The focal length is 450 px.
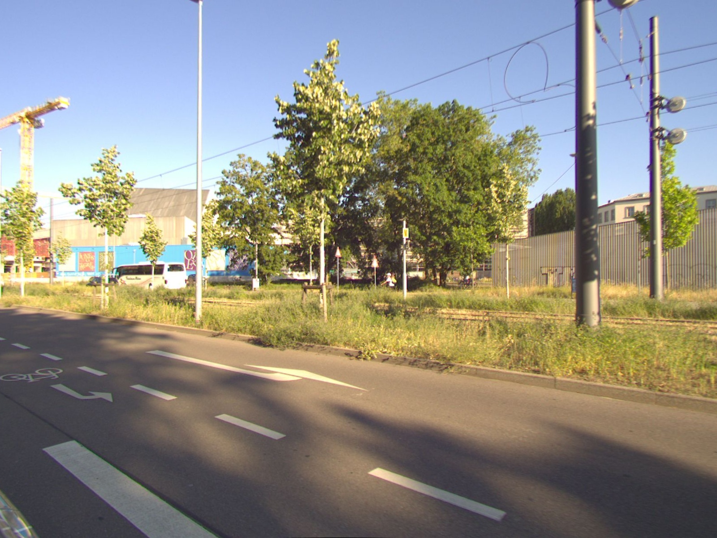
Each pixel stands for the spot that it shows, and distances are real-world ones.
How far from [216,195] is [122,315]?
36053 millimetres

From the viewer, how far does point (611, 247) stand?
34759mm

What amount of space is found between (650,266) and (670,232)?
21.5ft

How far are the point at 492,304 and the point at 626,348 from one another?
10295mm

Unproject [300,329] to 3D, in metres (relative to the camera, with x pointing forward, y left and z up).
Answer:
(8.20, 1.07, -1.08)

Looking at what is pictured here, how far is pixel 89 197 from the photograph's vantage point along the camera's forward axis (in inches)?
621

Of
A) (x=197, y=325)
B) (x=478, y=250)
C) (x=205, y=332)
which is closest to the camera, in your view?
(x=205, y=332)

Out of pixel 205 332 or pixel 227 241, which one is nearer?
pixel 205 332

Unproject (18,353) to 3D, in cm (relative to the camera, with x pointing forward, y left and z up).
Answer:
(833, 653, -156)

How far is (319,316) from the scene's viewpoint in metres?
8.62

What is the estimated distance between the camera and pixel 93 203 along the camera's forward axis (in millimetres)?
15877

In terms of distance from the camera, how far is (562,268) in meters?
37.1

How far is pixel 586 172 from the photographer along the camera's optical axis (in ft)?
24.7

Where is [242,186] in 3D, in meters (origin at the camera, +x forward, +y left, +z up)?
(48.51, 12.77, 8.81)

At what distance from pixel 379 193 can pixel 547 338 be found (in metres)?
47.7

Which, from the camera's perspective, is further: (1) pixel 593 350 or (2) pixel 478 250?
(2) pixel 478 250

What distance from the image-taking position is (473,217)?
34.1 metres

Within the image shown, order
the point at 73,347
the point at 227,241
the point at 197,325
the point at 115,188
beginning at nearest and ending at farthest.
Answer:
the point at 73,347 → the point at 197,325 → the point at 115,188 → the point at 227,241

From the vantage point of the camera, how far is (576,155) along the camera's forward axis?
25.2 ft

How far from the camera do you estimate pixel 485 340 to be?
703cm

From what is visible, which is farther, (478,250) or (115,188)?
(478,250)

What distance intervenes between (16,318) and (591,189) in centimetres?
1761

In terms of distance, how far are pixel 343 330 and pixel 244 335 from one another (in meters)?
2.58
